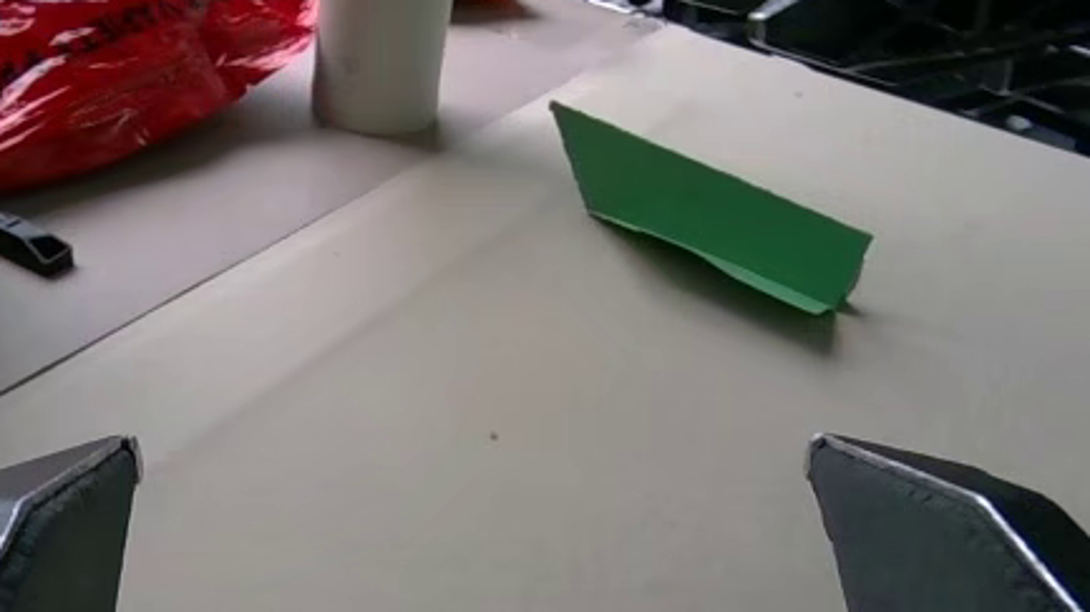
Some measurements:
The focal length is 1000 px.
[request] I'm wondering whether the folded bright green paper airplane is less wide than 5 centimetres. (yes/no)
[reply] Yes
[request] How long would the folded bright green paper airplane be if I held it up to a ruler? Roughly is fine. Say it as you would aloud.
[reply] Twelve centimetres
